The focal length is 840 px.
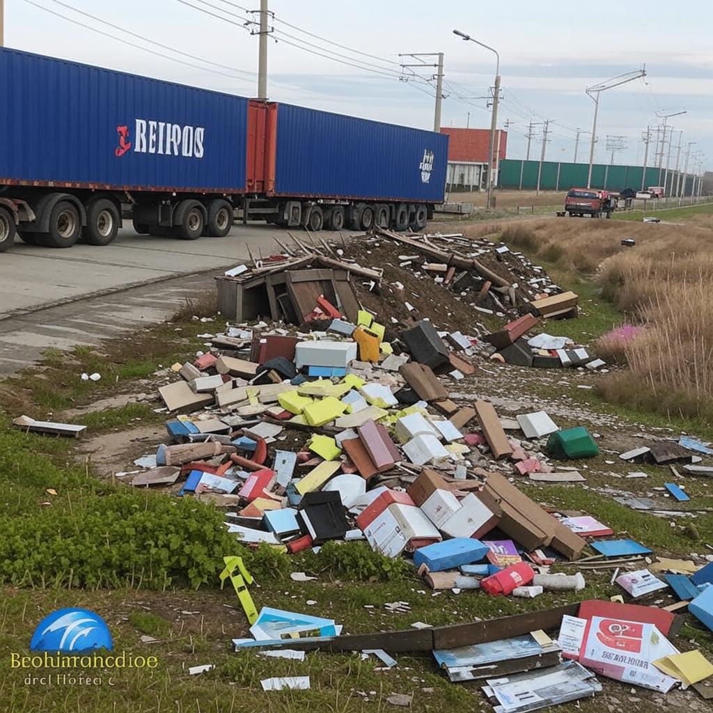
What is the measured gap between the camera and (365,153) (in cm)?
2984

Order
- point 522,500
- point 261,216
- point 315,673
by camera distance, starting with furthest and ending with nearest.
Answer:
point 261,216, point 522,500, point 315,673

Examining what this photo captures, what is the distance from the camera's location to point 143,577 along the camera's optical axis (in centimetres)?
463

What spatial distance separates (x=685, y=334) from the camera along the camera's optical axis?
11195mm

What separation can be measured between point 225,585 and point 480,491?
6.44ft

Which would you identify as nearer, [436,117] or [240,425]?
[240,425]

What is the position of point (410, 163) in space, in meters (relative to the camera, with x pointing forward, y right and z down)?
(32.88, 2.11, -7.56)

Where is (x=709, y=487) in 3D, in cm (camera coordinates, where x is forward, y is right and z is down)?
(752, 317, 117)

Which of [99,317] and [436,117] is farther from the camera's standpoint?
[436,117]

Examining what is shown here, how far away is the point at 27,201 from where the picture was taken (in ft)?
59.2

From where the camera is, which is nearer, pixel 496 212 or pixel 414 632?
pixel 414 632

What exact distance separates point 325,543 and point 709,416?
5.77 m

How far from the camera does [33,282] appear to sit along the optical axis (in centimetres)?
1405

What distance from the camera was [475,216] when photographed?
46.0m

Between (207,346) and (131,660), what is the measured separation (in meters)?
7.54

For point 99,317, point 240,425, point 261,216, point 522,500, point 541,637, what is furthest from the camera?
point 261,216

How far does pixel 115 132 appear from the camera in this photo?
63.6ft

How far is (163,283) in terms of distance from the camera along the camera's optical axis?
15570 millimetres

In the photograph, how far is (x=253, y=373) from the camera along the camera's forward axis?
9.12 meters

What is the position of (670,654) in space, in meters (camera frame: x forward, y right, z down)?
(4.28, 1.60, 1.52)

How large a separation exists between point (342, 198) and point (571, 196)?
27649 mm

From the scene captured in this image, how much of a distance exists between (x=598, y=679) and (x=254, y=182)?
22.7 meters

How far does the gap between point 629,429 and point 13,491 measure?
6316 millimetres
